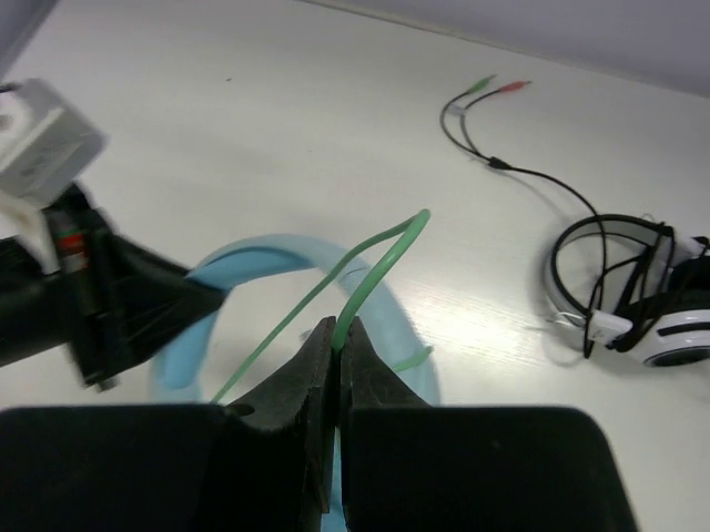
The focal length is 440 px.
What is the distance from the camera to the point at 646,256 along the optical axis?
0.500 metres

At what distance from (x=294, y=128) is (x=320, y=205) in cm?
11.9

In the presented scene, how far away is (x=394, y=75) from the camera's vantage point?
0.598 metres

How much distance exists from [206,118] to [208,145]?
0.144 feet

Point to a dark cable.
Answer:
(499, 164)

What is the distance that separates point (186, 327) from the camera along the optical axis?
0.296 m

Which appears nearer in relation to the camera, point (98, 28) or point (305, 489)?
point (305, 489)

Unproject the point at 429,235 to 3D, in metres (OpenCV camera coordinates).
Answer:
(0.086, -0.040, 0.519)

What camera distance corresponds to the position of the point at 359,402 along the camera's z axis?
7.7 centimetres

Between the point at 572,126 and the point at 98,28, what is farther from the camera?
the point at 98,28

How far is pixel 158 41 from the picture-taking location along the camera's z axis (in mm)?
620

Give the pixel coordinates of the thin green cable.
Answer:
[384, 264]

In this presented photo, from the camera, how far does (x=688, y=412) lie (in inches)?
17.77

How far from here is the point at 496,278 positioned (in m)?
0.501

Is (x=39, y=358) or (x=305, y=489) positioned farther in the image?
(x=39, y=358)

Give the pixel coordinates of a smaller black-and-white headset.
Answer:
[638,294]

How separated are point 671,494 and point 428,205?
1.271 ft

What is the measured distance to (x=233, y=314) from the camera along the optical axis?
0.489 metres

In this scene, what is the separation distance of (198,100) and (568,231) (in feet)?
1.626

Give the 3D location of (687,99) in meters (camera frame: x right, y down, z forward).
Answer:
(0.443, -0.229, 0.582)
